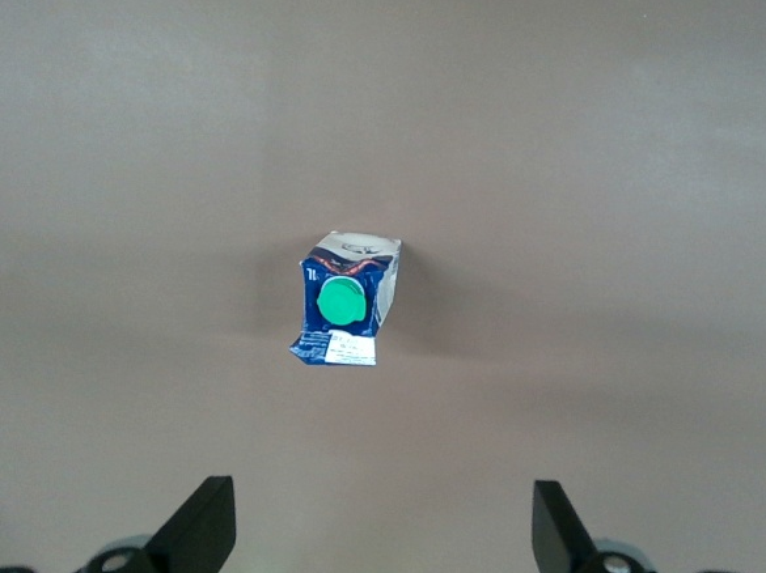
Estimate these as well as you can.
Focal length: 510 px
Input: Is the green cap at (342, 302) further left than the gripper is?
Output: yep
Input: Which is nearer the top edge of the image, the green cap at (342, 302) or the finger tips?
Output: the green cap at (342, 302)
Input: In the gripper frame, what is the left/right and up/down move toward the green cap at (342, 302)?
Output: 4.3 cm left, then 4.1 cm up
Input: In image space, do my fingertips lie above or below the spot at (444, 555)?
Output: above
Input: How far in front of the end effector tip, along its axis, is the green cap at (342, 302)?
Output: 19.6 cm
